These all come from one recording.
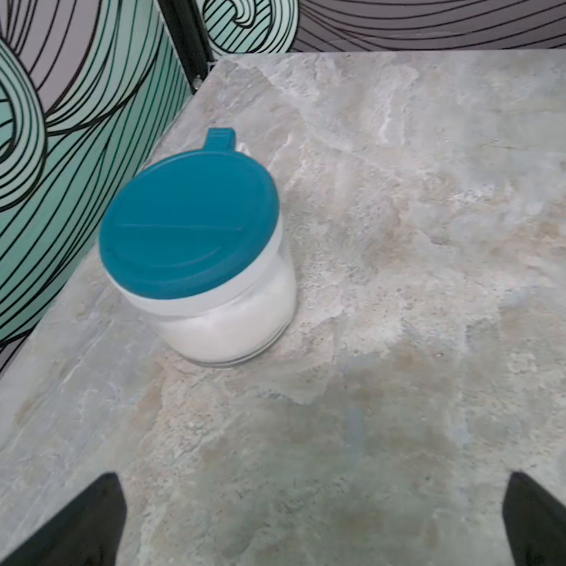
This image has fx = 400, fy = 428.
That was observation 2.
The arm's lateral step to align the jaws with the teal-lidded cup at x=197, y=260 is 4.7 cm left.
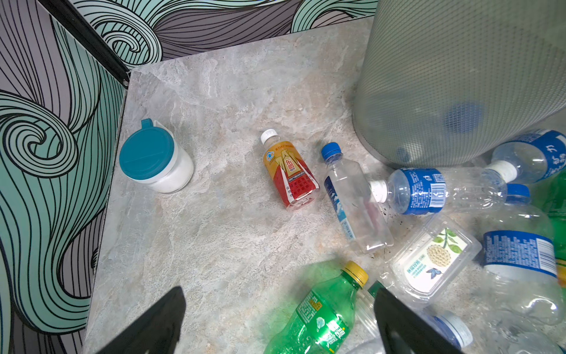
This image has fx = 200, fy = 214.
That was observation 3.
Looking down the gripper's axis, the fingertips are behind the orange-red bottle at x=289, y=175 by 20.3 cm.
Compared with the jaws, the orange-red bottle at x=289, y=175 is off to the right.
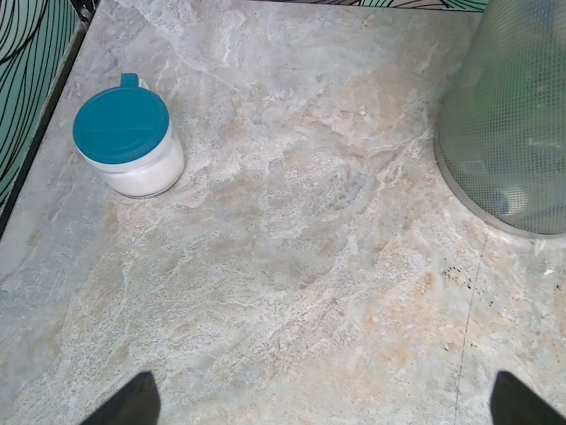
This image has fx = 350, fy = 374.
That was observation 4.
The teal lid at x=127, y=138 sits 30.9 cm from the gripper's fingertips.
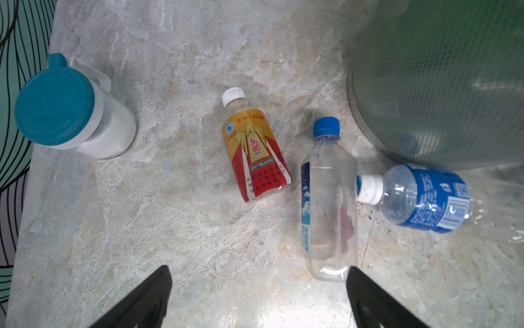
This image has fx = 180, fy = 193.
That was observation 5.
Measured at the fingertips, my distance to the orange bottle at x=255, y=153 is 12.1 cm.
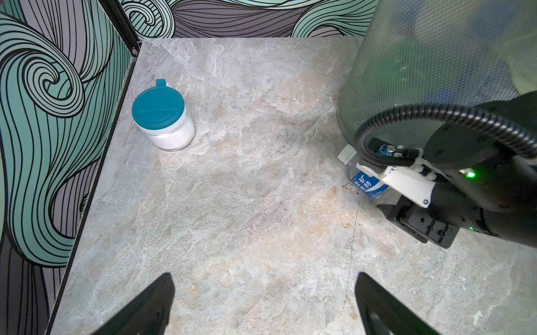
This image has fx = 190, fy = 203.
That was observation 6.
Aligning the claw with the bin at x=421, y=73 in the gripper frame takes 19.6 cm right and 8.7 cm up.
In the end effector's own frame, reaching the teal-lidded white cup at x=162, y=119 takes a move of 16.4 cm left, 2.3 cm up and 25.5 cm forward.
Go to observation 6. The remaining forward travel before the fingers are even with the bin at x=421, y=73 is 19.4 cm.
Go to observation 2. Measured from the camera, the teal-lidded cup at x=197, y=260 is 16.7 cm away.
